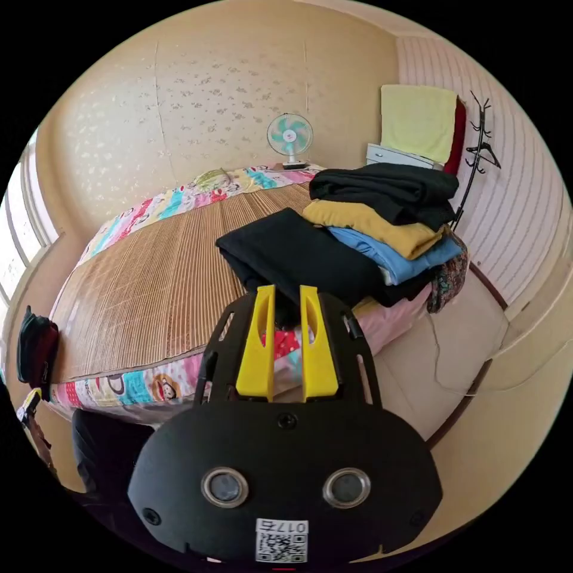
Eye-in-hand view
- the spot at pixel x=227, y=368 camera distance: 6.6cm
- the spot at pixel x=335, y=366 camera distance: 6.7cm
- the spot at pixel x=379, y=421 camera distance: 4.2cm
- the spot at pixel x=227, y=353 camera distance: 7.2cm
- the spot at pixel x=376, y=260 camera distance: 25.0cm
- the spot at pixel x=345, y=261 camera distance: 25.1cm
